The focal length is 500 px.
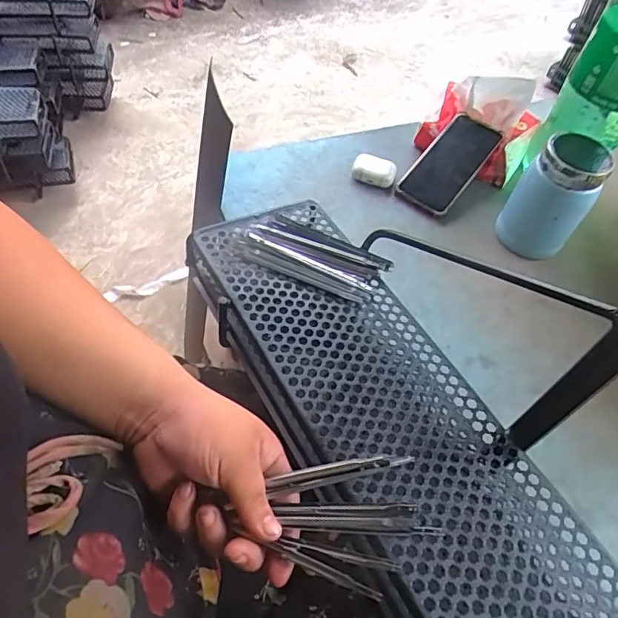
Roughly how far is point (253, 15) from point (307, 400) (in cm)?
165.7

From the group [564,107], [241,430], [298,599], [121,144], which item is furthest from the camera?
[121,144]

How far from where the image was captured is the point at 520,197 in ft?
2.02

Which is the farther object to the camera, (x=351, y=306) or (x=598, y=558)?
(x=351, y=306)

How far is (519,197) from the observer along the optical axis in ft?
2.02

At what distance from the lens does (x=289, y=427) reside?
1.390 ft

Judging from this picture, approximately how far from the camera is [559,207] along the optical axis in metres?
0.57

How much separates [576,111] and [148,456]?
2.034ft

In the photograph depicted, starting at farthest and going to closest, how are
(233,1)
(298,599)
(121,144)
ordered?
1. (233,1)
2. (121,144)
3. (298,599)

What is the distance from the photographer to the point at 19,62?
108.3 centimetres

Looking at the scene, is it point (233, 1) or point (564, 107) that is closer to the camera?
point (564, 107)

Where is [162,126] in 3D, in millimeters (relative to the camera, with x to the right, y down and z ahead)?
(-404, -504, 1367)

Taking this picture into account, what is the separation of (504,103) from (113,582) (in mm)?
725

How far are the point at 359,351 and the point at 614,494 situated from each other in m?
0.28

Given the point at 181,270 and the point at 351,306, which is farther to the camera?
the point at 181,270

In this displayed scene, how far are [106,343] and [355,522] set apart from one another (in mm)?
201

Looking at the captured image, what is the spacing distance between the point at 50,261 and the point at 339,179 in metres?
0.42

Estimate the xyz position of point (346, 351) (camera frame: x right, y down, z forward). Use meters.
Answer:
(0.032, 0.037, 0.425)

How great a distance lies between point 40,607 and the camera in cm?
24.3

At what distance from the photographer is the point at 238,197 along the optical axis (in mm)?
641

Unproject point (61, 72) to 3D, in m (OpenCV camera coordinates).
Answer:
(-0.610, -0.582, 1.219)

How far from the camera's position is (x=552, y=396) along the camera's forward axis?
35.2 cm

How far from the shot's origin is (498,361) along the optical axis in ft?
1.78
